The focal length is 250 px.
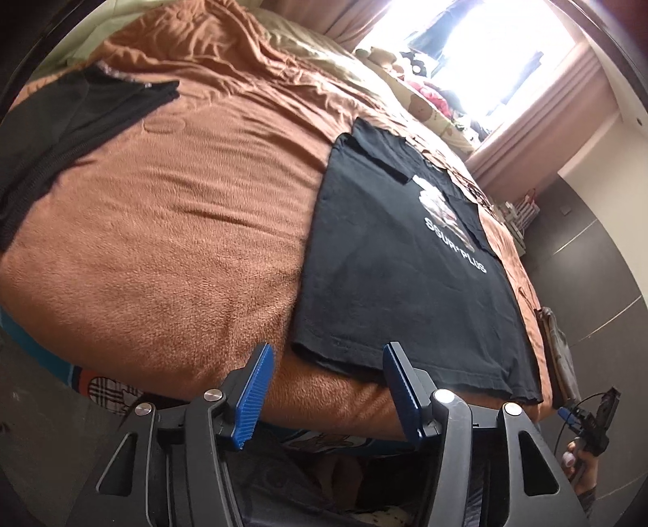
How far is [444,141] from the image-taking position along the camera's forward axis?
4.825 feet

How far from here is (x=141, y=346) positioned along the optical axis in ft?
0.34

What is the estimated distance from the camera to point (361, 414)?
0.16 metres

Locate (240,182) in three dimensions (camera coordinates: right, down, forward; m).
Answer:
(-0.083, -0.095, 0.220)

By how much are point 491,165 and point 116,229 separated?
208.9 cm

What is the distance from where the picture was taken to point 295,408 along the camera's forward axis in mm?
139

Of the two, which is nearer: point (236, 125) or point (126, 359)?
point (126, 359)

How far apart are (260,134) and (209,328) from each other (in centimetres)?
26.8

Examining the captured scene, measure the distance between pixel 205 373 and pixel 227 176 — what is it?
0.600ft

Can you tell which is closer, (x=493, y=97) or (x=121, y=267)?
(x=121, y=267)

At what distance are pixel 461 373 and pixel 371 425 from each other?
0.391 ft

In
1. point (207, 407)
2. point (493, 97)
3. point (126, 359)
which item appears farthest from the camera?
point (493, 97)

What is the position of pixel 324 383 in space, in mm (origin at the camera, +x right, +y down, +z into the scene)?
(-1, 66, 151)

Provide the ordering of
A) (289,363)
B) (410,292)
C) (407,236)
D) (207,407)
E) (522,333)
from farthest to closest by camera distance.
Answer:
(522,333) > (407,236) > (410,292) > (289,363) > (207,407)

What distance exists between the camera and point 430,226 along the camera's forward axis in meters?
0.39

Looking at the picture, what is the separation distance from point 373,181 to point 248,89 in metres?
0.33

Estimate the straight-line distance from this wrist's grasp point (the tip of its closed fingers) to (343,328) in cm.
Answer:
4.8

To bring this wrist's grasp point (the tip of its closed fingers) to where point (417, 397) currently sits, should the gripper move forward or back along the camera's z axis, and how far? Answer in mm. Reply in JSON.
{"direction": "back", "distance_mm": 55}

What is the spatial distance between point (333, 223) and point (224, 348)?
0.531 ft

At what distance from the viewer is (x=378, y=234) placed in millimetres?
278

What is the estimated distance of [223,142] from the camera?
0.782 ft

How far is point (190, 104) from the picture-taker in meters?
0.25

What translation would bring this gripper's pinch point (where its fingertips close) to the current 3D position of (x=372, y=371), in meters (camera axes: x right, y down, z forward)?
(0.034, 0.031, 0.040)

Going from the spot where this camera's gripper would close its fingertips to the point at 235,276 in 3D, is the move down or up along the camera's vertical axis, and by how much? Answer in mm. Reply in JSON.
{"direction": "up", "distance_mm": 37}

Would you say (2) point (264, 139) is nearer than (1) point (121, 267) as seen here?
No

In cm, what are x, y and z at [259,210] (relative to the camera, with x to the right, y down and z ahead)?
(-6.0, -6.3, 21.2)

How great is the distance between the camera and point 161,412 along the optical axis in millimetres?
66
